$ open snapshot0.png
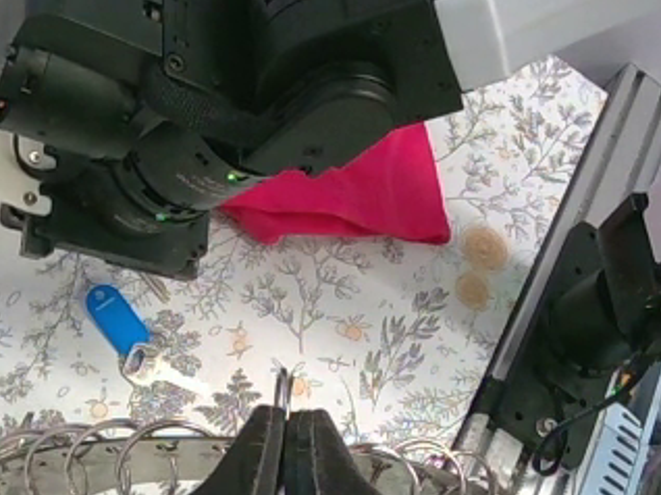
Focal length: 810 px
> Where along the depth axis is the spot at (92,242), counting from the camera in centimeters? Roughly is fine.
37 cm
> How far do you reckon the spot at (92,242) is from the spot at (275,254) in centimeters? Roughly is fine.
18 cm
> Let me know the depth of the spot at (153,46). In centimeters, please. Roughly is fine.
27 cm
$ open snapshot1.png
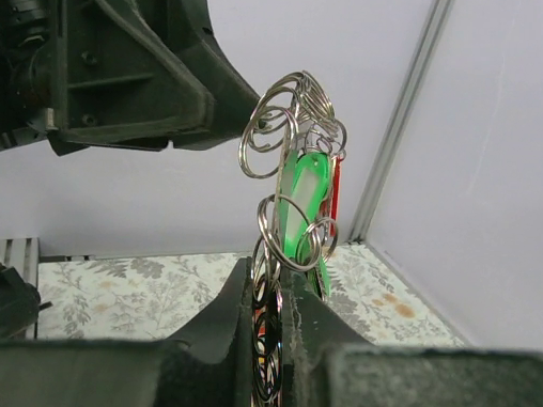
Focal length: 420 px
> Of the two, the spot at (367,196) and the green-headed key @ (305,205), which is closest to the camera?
the green-headed key @ (305,205)
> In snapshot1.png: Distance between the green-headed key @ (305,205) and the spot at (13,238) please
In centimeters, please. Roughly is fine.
78 cm
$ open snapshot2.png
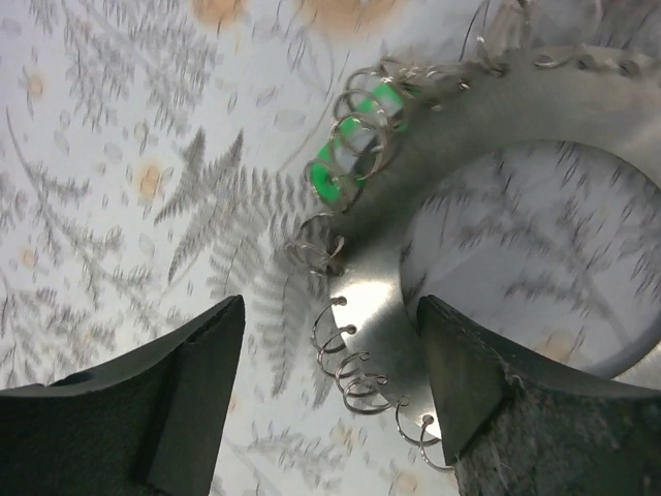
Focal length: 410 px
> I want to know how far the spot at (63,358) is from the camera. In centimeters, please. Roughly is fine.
22 cm
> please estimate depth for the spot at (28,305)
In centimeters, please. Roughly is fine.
22 cm
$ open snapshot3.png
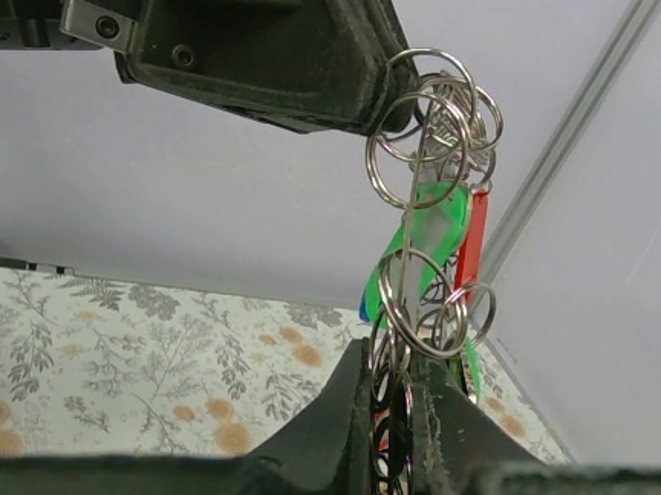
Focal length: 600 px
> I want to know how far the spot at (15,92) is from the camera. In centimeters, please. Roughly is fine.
68 cm
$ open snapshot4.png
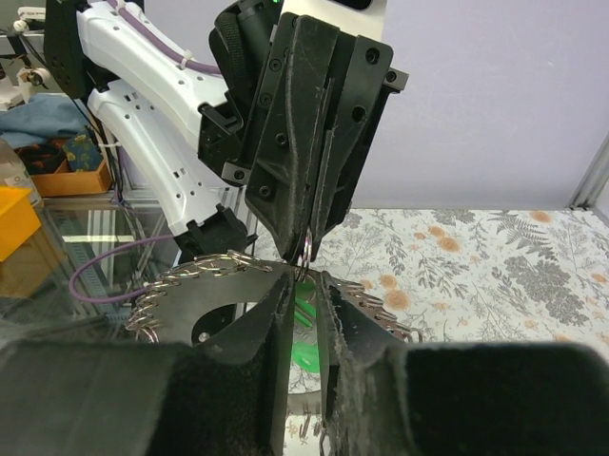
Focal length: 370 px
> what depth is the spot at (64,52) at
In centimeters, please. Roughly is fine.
39 cm
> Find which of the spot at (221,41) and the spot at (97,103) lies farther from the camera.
the spot at (97,103)
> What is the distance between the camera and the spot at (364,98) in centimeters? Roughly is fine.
18 cm
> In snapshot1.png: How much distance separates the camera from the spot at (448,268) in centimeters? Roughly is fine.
85 cm
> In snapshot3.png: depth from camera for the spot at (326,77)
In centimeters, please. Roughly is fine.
13 cm
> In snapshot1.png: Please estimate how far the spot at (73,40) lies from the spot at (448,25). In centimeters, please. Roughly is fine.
84 cm
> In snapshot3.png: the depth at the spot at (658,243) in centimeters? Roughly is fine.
75 cm
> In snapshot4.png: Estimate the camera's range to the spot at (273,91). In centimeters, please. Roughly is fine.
20 cm
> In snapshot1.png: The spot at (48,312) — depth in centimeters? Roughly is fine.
61 cm
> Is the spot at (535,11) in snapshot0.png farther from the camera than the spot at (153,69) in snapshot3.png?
yes
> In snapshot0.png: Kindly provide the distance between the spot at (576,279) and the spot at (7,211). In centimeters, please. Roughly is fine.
42 cm
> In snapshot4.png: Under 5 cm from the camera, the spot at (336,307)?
no
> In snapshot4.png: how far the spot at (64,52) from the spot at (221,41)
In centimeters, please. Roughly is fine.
24 cm
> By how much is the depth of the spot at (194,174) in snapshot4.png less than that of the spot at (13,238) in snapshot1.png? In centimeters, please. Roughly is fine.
26 cm
